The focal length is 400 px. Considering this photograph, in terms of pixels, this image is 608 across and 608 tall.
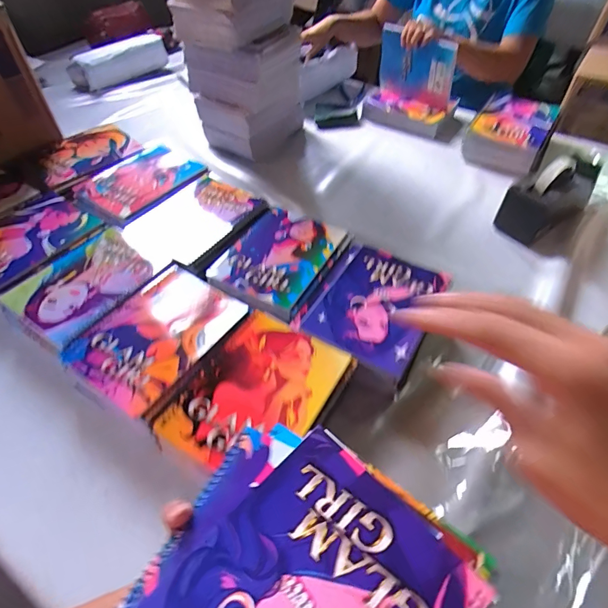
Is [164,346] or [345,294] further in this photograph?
[345,294]

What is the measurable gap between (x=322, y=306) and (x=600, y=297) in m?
0.448

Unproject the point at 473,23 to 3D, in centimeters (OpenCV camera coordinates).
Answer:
(41.5, -68.5, 98.6)

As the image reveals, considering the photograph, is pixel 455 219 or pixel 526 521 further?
pixel 455 219

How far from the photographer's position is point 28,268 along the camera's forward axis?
1.994 feet

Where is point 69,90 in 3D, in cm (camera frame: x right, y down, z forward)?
(-65.0, -59.3, 111.9)

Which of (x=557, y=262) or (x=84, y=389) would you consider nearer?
(x=84, y=389)

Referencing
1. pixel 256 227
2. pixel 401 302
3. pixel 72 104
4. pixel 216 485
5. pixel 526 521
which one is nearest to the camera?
pixel 216 485

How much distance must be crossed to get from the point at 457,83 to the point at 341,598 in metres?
1.187

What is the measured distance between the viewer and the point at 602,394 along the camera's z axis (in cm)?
14.6

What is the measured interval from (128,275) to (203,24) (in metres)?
0.485

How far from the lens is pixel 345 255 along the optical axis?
2.083 ft

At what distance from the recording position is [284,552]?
26.0 centimetres

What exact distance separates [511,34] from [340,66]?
16.21 inches

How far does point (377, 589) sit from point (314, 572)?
3.8 centimetres

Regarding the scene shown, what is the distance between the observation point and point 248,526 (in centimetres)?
27.8

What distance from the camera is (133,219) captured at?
0.674m

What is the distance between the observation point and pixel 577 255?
2.276 ft

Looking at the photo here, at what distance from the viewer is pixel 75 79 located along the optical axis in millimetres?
1119

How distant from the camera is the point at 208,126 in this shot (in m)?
0.894

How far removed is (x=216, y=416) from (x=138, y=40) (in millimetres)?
1113

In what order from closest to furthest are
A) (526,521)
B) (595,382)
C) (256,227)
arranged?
1. (595,382)
2. (526,521)
3. (256,227)

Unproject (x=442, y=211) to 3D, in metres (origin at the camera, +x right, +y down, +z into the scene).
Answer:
(0.272, -0.181, 0.794)
